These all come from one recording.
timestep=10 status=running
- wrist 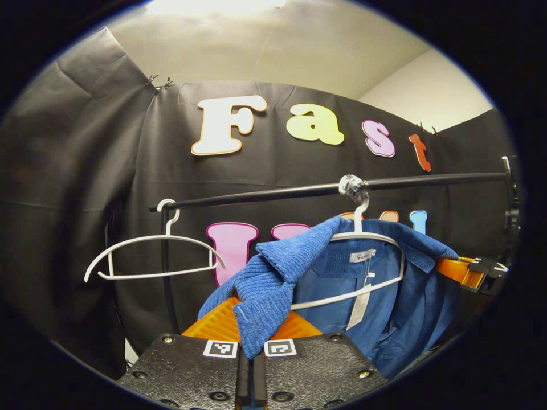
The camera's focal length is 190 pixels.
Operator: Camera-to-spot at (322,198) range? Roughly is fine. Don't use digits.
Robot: Fifty-eight centimetres
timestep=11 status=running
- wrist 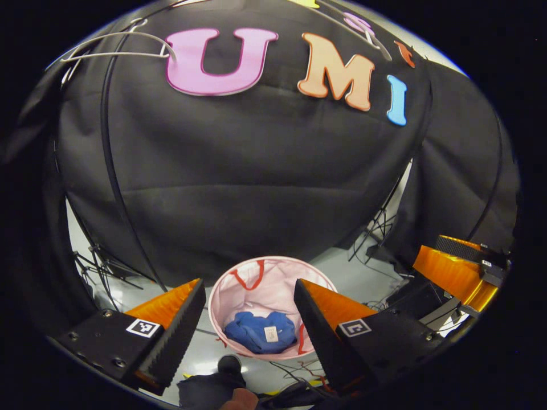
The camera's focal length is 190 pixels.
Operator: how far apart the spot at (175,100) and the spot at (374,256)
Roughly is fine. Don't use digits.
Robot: One hundred ninety-one centimetres
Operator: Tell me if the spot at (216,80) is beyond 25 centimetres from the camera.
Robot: Yep
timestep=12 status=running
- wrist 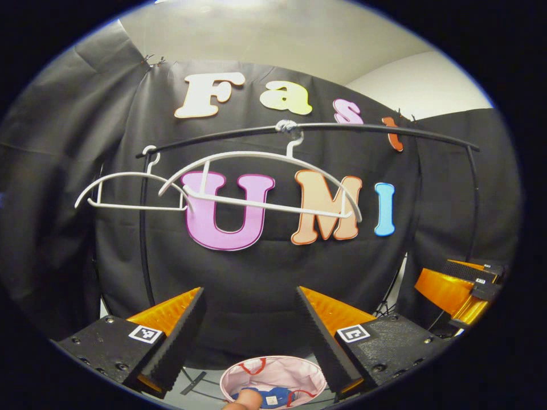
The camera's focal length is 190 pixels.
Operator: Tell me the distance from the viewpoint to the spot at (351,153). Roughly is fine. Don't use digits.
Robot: Seventy-six centimetres
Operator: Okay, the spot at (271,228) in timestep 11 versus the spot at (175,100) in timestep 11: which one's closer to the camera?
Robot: The spot at (175,100) in timestep 11
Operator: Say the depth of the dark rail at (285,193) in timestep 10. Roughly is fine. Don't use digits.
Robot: Twenty-seven centimetres
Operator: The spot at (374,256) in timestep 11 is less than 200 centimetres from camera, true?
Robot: Yep
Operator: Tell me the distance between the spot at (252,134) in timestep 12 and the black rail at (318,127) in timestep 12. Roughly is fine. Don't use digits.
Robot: Thirteen centimetres
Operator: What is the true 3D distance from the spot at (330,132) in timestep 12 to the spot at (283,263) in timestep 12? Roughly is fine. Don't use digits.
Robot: Sixty-five centimetres
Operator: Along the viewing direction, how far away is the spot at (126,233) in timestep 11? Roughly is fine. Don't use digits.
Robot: Fifty-eight centimetres
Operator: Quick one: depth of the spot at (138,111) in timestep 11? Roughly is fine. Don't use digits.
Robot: Thirty-four centimetres
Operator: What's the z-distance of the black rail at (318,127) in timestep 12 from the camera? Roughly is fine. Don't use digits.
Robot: Thirty centimetres
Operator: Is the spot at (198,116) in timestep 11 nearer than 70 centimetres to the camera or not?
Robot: Yep
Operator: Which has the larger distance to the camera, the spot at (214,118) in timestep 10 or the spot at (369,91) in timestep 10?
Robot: The spot at (369,91) in timestep 10
